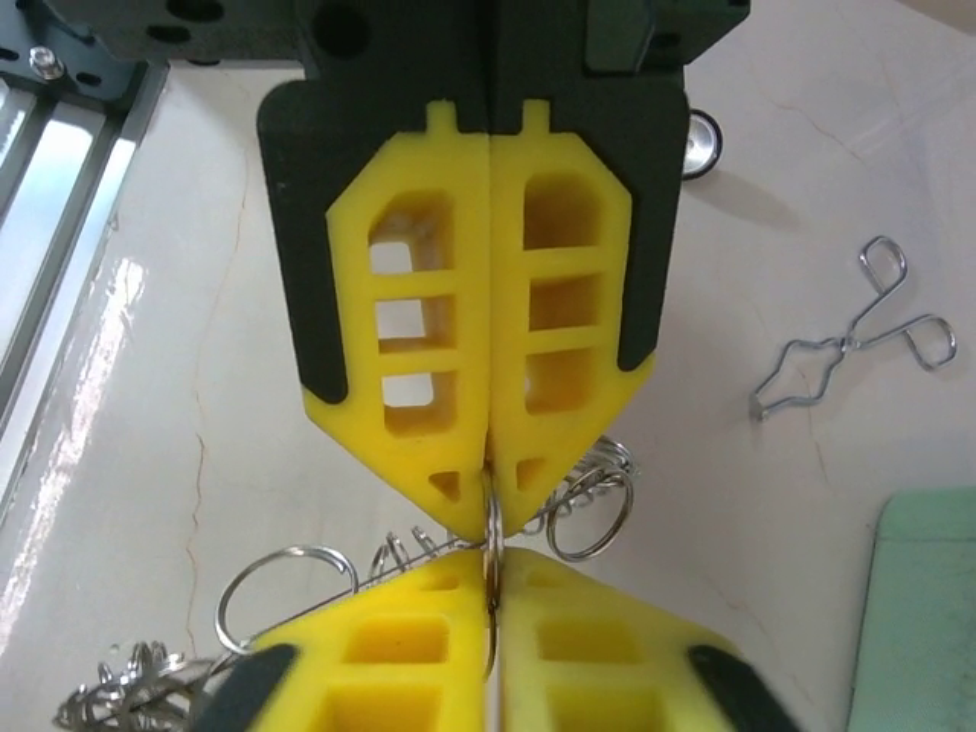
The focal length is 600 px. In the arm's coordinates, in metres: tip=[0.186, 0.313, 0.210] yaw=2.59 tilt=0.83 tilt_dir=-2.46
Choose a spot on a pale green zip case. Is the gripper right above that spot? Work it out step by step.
Pale green zip case: pixel (923, 610)
Spot straight below the gripper: (346, 563)
Error right in the image ≈ 0.297 m
Error up in the image ≈ -0.024 m
Image right, in the arm's axes = (cos(yaw), sin(yaw)) = (cos(2.59), sin(2.59)) = (-0.852, 0.524)
Image up, in the arm's axes = (-sin(yaw), cos(yaw)) = (-0.524, -0.852)
Move = error right × image right + error up × image up = 0.297 × (-0.852, 0.524) + (-0.024) × (-0.524, -0.852) = (-0.240, 0.176) m
New position = tip + move = (0.186, 0.313) + (-0.240, 0.176) = (-0.054, 0.489) m
Length of the move = √((-0.240)² + 0.176²) = 0.298 m
Lined up (within 0.02 m)? 0.298 ≥ 0.02, so no
